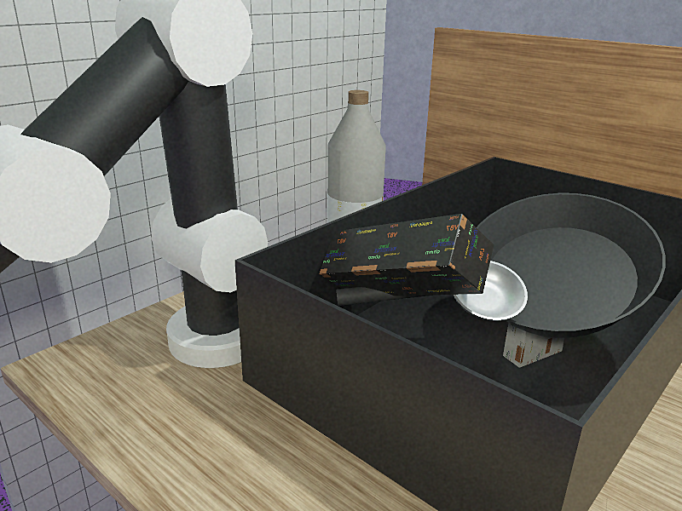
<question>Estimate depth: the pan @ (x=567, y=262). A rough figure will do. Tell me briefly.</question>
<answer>About 782 millimeters from the camera.</answer>
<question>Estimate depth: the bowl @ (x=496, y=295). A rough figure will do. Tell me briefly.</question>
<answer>About 719 millimeters from the camera.</answer>
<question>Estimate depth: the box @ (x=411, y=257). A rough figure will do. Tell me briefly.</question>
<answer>About 664 millimeters from the camera.</answer>
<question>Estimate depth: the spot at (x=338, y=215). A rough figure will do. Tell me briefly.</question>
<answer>About 903 millimeters from the camera.</answer>
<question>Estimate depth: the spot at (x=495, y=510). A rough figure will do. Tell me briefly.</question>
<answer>About 515 millimeters from the camera.</answer>
